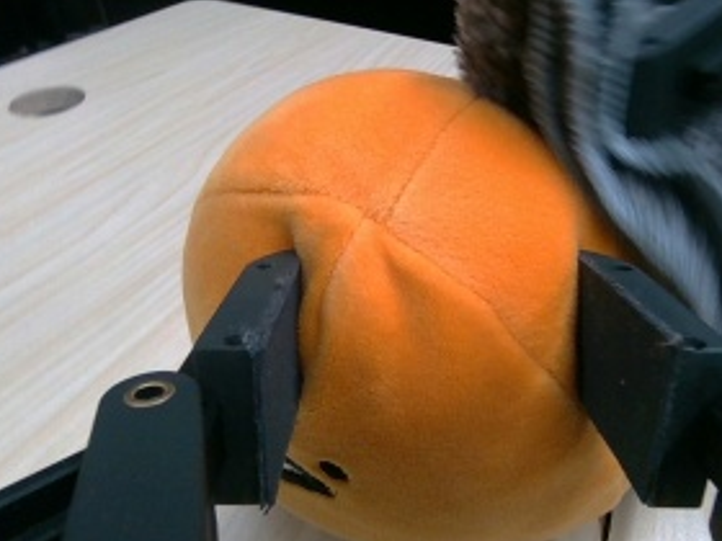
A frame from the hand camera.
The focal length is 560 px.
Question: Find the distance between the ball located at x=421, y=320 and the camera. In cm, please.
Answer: 8.4cm

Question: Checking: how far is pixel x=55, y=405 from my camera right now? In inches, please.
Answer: 8.4in

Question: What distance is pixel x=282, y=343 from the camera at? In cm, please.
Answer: 8.0cm

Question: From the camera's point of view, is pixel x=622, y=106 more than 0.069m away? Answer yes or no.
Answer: yes

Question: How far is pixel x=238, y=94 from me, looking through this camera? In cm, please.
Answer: 41.0cm

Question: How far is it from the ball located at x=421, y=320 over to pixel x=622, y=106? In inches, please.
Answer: 2.6in

